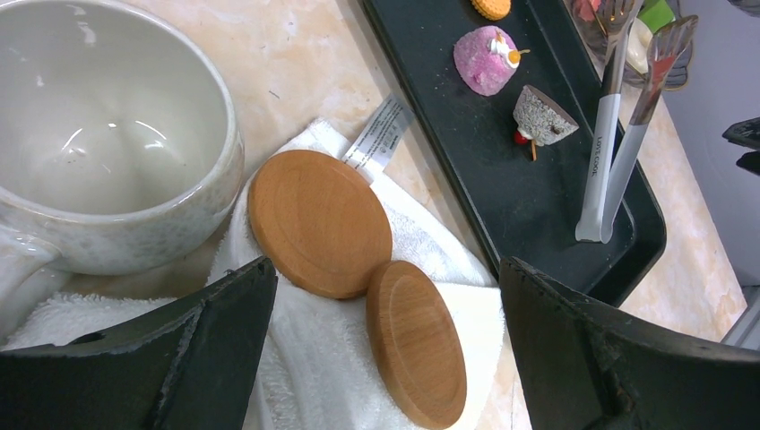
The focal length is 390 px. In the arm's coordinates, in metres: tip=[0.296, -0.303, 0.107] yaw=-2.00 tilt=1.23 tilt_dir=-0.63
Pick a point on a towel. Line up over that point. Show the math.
Towel: pixel (320, 391)
Where the gripper would land: (335, 282)
Offset right in the image ≈ -0.017 m
Offset up in the image ≈ -0.046 m
Image right, in the arm's axes = (cos(yaw), sin(yaw)) = (cos(-2.00), sin(-2.00)) = (-0.416, -0.909)
Image up, in the arm's axes = (-sin(yaw), cos(yaw)) = (0.909, -0.416)
Move = offset right × image right + offset up × image up = -0.017 × (-0.416, -0.909) + (-0.046) × (0.909, -0.416) = (-0.035, 0.035) m
New position = tip + move = (0.296, -0.303) + (-0.035, 0.035) = (0.261, -0.268) m
Length of the move = √((-0.035)² + 0.035²) = 0.049 m
Lined up already (within 0.02 m)? 0.049 ≥ 0.02, so no
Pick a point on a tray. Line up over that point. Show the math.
Tray: pixel (518, 194)
Where the gripper would land: (335, 282)
Offset right in the image ≈ 0.177 m
Offset up in the image ≈ 0.090 m
Image right, in the arm's axes = (cos(yaw), sin(yaw)) = (cos(-2.00), sin(-2.00)) = (-0.416, -0.909)
Image up, in the arm's axes = (-sin(yaw), cos(yaw)) = (0.909, -0.416)
Move = offset right × image right + offset up × image up = 0.177 × (-0.416, -0.909) + 0.090 × (0.909, -0.416) = (0.008, -0.198) m
New position = tip + move = (0.296, -0.303) + (0.008, -0.198) = (0.304, -0.501) m
Length of the move = √(0.008² + (-0.198)²) = 0.198 m
Lined up already (within 0.02 m)? 0.198 ≥ 0.02, so no
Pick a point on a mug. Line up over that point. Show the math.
Mug: pixel (122, 142)
Where the gripper would land: (335, 282)
Offset right in the image ≈ -0.105 m
Offset up in the image ≈ 0.064 m
Image right, in the arm's axes = (cos(yaw), sin(yaw)) = (cos(-2.00), sin(-2.00)) = (-0.416, -0.909)
Image up, in the arm's axes = (-sin(yaw), cos(yaw)) = (0.909, -0.416)
Move = offset right × image right + offset up × image up = -0.105 × (-0.416, -0.909) + 0.064 × (0.909, -0.416) = (0.102, 0.069) m
New position = tip + move = (0.296, -0.303) + (0.102, 0.069) = (0.398, -0.234) m
Length of the move = √(0.102² + 0.069²) = 0.123 m
Lined up already (within 0.02 m)? 0.123 ≥ 0.02, so no
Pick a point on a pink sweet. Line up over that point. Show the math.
Pink sweet: pixel (484, 69)
Where the gripper would land: (335, 282)
Offset right in the image ≈ 0.125 m
Offset up in the image ≈ 0.181 m
Image right, in the arm's axes = (cos(yaw), sin(yaw)) = (cos(-2.00), sin(-2.00)) = (-0.416, -0.909)
Image up, in the arm's axes = (-sin(yaw), cos(yaw)) = (0.909, -0.416)
Move = offset right × image right + offset up × image up = 0.125 × (-0.416, -0.909) + 0.181 × (0.909, -0.416) = (0.113, -0.189) m
New position = tip + move = (0.296, -0.303) + (0.113, -0.189) = (0.409, -0.492) m
Length of the move = √(0.113² + (-0.189)²) = 0.220 m
Lined up already (within 0.02 m)? 0.220 ≥ 0.02, so no
